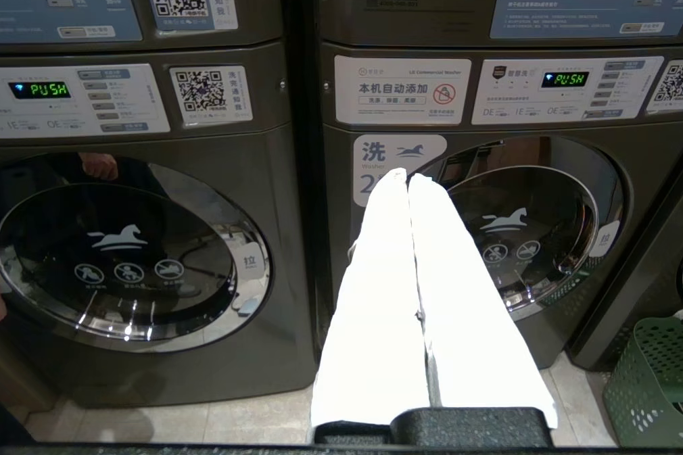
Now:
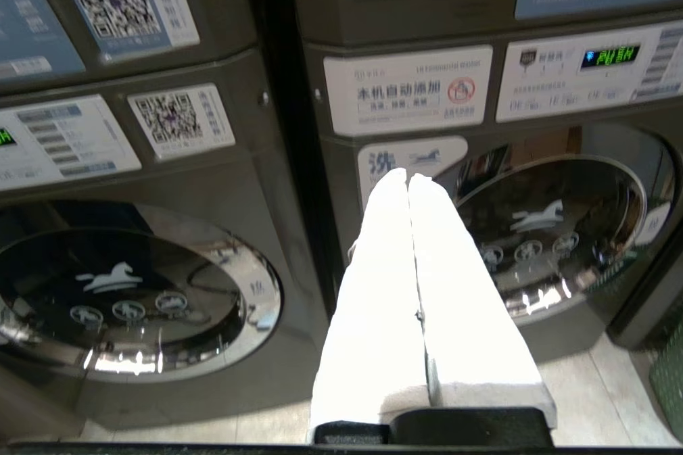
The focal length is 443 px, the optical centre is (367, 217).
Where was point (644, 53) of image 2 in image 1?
[592, 79]
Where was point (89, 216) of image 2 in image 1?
[114, 172]
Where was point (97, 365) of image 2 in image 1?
[89, 327]
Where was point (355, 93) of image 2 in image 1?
[357, 87]
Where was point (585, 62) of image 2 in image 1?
[545, 81]
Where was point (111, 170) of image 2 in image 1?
[144, 130]
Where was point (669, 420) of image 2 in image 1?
[617, 434]
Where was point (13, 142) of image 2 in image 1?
[68, 95]
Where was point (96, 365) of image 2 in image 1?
[87, 327]
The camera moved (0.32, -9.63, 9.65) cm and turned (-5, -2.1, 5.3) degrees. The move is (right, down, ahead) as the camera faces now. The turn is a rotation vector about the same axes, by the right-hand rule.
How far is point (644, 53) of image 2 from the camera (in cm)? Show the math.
Match in image 1: (592, 79)
Lens distortion: small
Without the rotation = (592, 79) rotated by (5, 2.1, -5.3) degrees = (605, 10)
Parallax in y = 10 - 53 = -43 px
Pixels from centre = 10 - 217 = -207 px
Depth = (focal length * move down - pixels from centre * move ahead) / parallax = (443 * (-9.63) - (-207) * 9.65) / (-43) = (-4266.09 - (-1997.55)) / (-43) = -2268.54 / (-43) = 52.8 cm
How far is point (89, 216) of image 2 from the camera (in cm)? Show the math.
Match in image 1: (114, 172)
Lens distortion: small
Without the rotation = (114, 172) rotated by (5, 2.1, -5.3) degrees = (128, 157)
Parallax in y = 157 - 216 = -59 px
Pixels from centre = 157 - 217 = -60 px
Depth = (focal length * move down - pixels from centre * move ahead) / parallax = (443 * (-9.63) - (-60) * 9.65) / (-59) = (-4266.09 - (-579)) / (-59) = -3687.09 / (-59) = 62.5 cm
